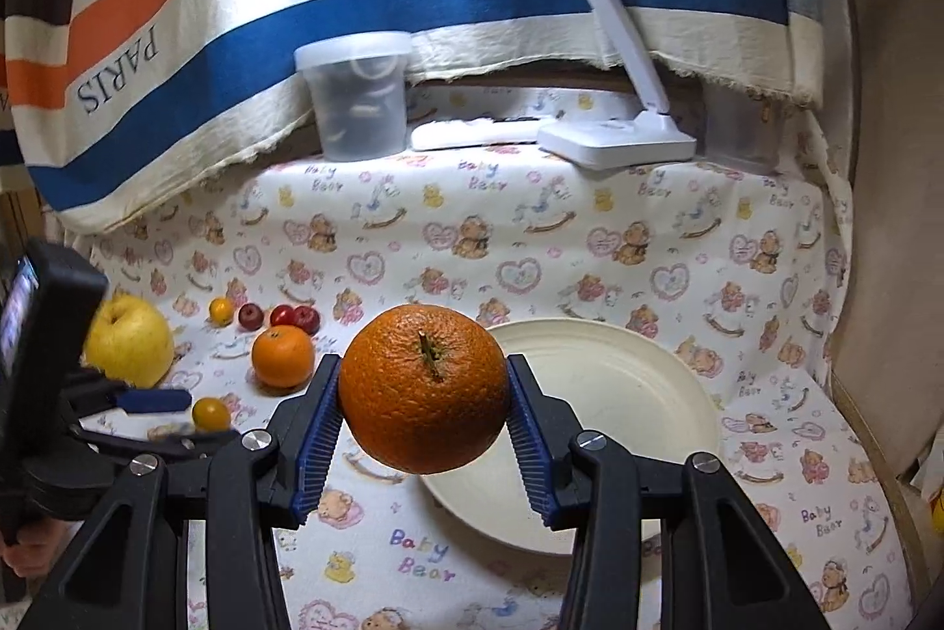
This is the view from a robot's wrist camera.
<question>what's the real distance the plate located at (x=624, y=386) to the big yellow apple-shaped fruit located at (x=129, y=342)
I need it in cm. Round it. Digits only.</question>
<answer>38</answer>
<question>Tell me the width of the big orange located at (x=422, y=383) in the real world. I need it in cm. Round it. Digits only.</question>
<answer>4</answer>
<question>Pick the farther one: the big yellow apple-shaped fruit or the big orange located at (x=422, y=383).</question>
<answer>big yellow apple-shaped fruit</answer>
